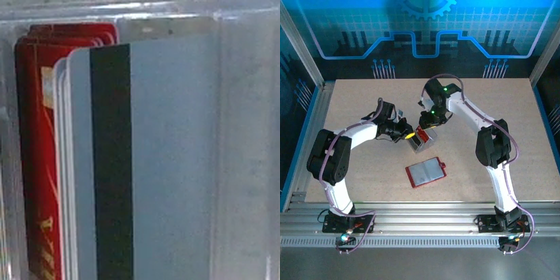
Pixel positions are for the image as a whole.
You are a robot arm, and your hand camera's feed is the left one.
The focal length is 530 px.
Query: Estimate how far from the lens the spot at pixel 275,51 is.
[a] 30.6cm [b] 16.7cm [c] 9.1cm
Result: b
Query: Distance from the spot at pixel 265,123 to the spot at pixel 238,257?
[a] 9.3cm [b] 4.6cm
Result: b
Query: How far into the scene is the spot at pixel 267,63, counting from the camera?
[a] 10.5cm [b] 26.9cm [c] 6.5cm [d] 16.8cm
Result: d
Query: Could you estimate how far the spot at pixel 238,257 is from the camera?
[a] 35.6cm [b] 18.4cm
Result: b
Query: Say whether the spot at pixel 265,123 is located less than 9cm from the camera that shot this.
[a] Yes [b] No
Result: b
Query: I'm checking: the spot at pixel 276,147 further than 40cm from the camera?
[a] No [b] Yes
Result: a
